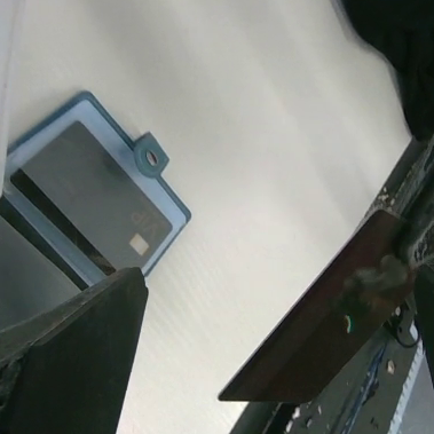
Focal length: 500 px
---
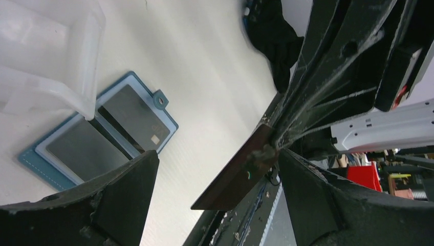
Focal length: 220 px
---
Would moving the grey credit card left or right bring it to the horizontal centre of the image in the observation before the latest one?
right
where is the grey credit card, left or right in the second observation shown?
left
